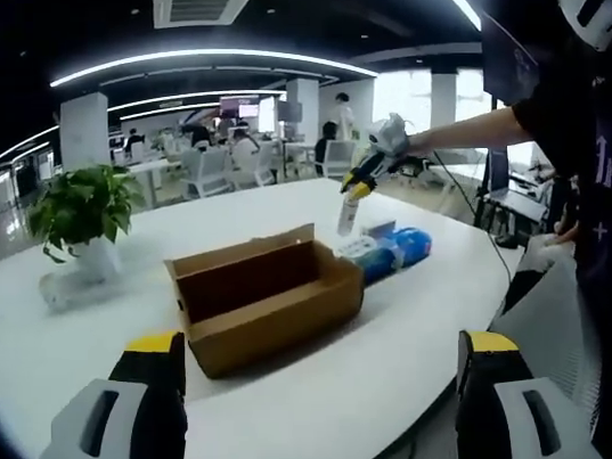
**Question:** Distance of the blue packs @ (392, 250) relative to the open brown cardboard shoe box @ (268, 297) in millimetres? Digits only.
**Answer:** 296

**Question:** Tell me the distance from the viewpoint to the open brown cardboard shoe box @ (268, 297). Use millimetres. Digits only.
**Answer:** 458

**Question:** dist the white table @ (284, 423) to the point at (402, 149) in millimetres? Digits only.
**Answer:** 507

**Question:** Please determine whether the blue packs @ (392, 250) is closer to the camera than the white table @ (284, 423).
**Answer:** no

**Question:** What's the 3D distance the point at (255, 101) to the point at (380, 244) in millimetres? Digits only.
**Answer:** 3516

